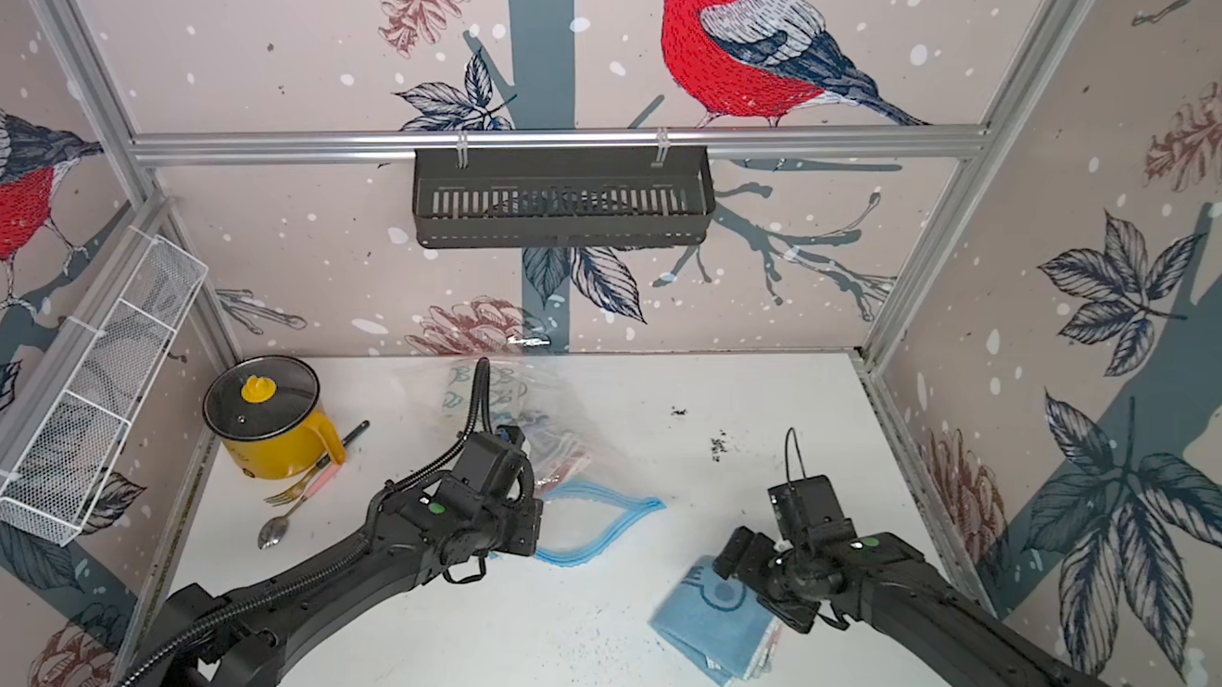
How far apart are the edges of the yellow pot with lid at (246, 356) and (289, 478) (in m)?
0.20
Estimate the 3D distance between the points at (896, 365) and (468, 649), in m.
0.92
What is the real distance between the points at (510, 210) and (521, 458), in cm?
53.2
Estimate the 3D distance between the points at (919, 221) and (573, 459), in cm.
66.4
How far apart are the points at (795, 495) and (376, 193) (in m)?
0.72
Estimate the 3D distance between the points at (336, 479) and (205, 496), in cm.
20.3
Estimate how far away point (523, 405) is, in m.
1.13
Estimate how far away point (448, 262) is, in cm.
113.2
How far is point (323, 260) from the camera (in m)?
1.12
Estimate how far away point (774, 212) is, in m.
1.06
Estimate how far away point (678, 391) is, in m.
1.18
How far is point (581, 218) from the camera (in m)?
1.07
